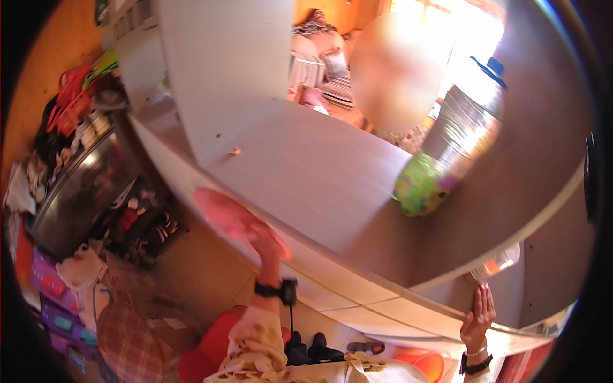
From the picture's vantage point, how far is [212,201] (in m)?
0.388

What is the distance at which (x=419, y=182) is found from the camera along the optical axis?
0.286 metres

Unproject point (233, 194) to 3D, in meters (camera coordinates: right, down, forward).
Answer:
(-0.134, 0.024, 0.375)

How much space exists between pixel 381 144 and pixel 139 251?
1.616m

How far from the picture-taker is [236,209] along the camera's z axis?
0.382 meters

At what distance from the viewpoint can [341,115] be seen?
179.1cm

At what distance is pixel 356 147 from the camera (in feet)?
1.575

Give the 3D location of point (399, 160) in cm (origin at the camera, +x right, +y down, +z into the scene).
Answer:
(26.3, -5.9, 47.5)

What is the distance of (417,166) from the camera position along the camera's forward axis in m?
0.286

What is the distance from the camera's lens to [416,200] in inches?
12.08

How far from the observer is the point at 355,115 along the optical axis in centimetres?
185.4

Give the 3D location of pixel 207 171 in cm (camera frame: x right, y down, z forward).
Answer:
(-19.9, -2.3, 38.5)

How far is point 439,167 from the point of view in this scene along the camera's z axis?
0.239m
